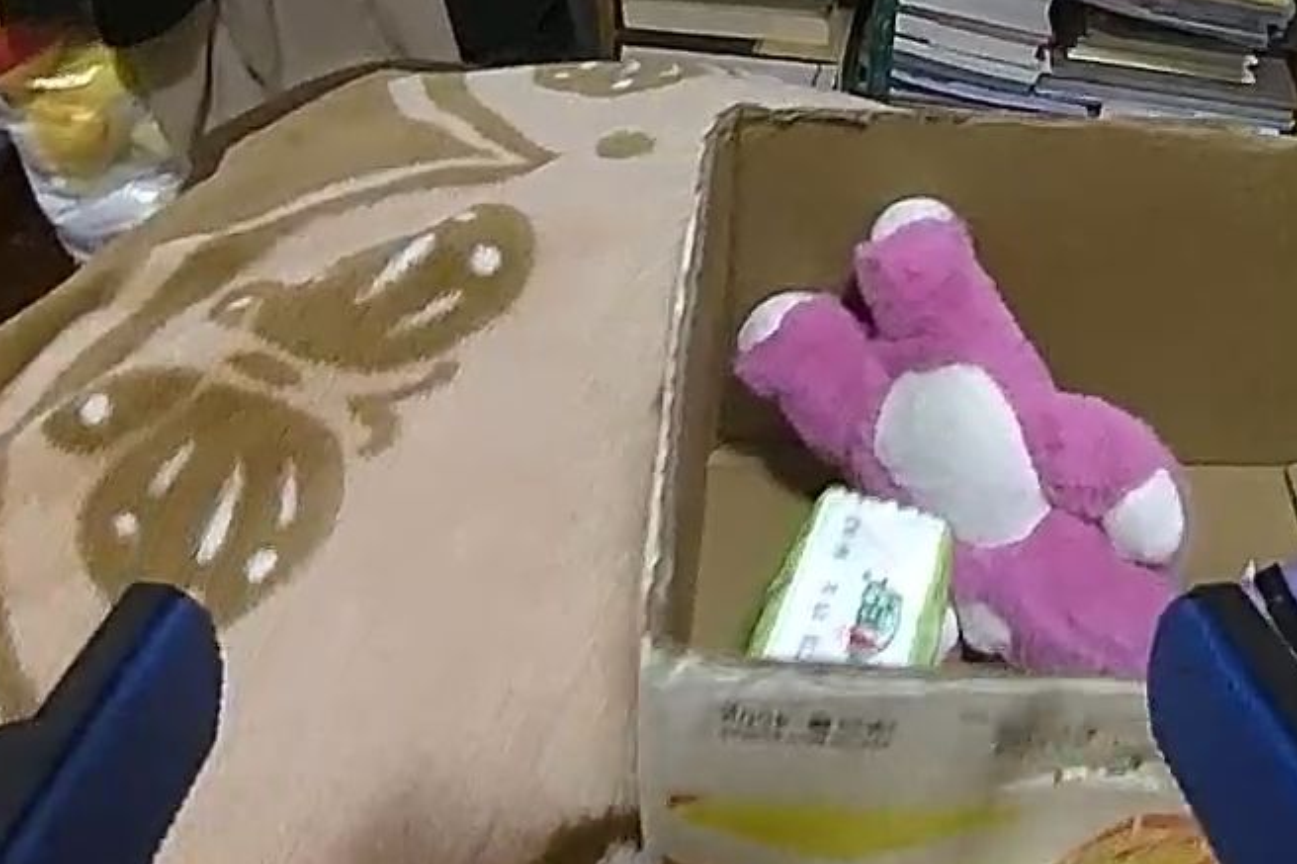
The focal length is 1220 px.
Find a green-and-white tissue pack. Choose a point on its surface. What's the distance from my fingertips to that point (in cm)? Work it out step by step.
Where the fingertips would meet: at (683, 577), depth: about 13.1 cm
Green-and-white tissue pack: at (855, 584), depth: about 20.4 cm
Forward = object depth - fingertip depth = 20.4 - 13.1 = 7.3 cm
Right of the fingertips: about 2.9 cm
Down from the fingertips: about 2.1 cm
Total distance = sqrt(forward^2 + right^2 + down^2) = sqrt(7.3^2 + 2.9^2 + 2.1^2) = 8.1 cm
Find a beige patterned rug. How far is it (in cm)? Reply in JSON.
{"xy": [311, 475], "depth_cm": 34.5}
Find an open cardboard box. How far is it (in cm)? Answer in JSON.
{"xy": [1035, 750], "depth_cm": 16.5}
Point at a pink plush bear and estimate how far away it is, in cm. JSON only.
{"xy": [963, 445], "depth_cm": 25.7}
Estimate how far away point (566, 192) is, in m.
0.456
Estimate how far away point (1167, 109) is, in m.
1.080
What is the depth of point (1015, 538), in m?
0.253
